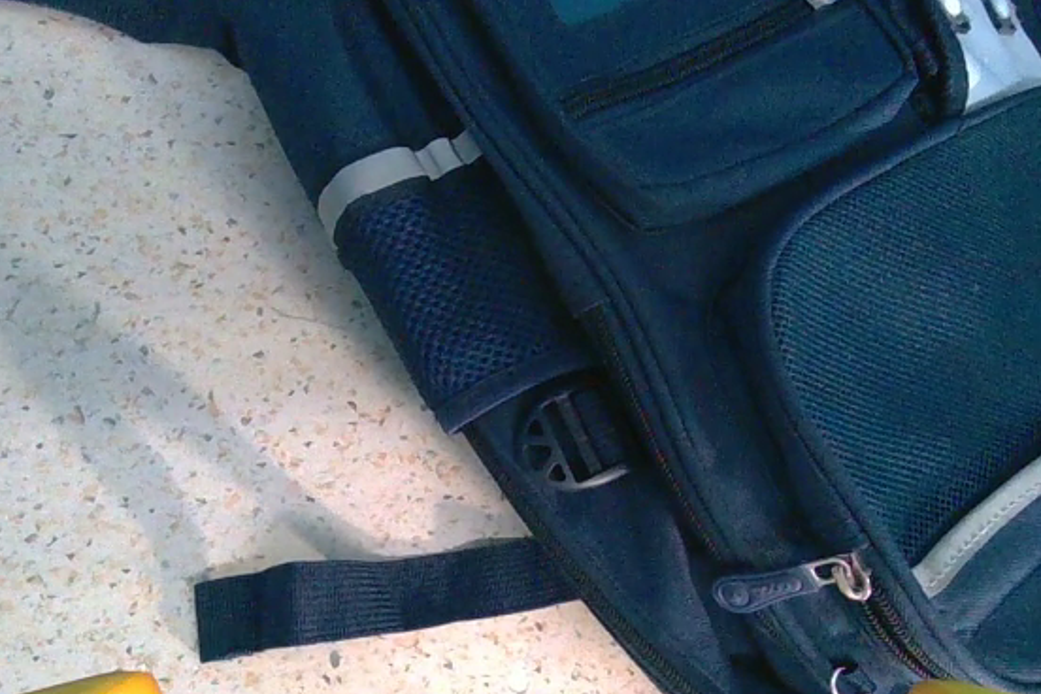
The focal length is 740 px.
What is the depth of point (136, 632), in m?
0.225
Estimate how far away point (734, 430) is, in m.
0.204
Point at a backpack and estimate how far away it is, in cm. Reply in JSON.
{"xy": [753, 276], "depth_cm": 19.7}
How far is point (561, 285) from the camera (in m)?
0.212
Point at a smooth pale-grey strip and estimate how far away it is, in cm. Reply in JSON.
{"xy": [383, 168], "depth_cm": 21.9}
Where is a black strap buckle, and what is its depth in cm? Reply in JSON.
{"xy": [572, 446], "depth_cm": 22.4}
